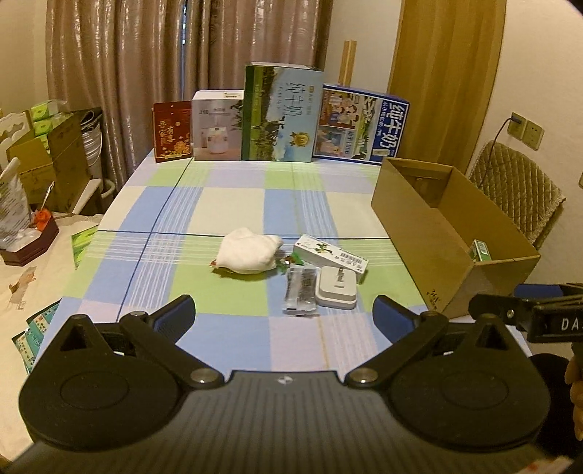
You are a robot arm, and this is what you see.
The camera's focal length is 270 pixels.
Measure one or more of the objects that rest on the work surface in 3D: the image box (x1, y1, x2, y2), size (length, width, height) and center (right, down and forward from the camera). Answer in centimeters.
1. clear plastic packet: [283, 264, 318, 316], [8.2, 4.5, 2.5], [1.4, 7.9, 39.8] cm

